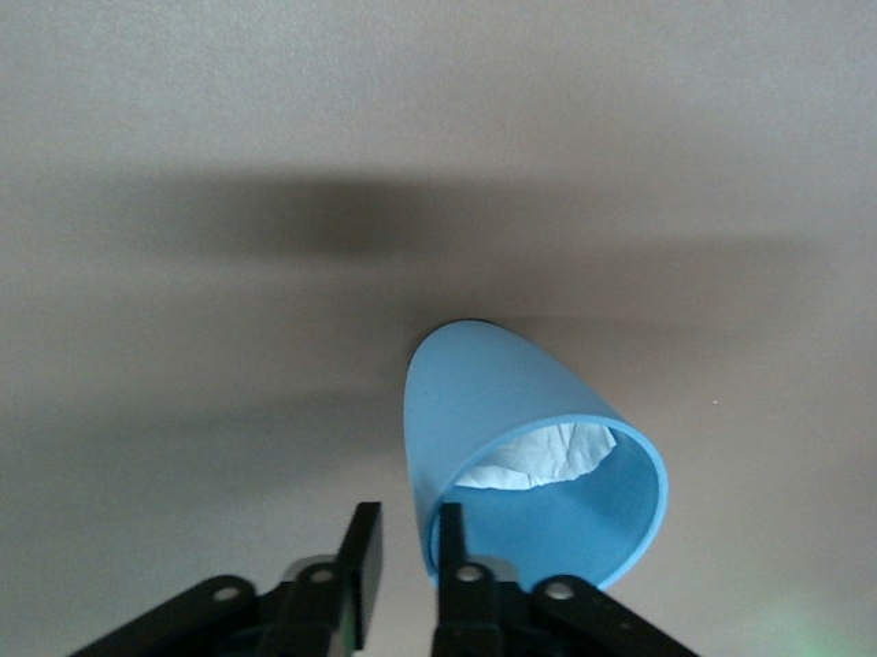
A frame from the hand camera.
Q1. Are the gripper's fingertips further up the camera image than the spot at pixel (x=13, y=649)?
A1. Yes.

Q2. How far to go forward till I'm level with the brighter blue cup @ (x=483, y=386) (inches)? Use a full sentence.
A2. The axial distance from the jaws to the brighter blue cup @ (x=483, y=386) is 1.1 inches.

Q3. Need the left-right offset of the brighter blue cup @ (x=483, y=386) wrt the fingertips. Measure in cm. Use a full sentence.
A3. Measured sideways from the fingers, the position of the brighter blue cup @ (x=483, y=386) is 2.4 centimetres right.

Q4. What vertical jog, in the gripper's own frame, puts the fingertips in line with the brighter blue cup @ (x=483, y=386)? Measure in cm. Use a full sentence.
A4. The TCP, moving up or down in the end effector's frame to center on the brighter blue cup @ (x=483, y=386), needs to go 4.2 centimetres up.

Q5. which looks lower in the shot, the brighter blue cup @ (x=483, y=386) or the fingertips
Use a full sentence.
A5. The fingertips are lower in the shot.

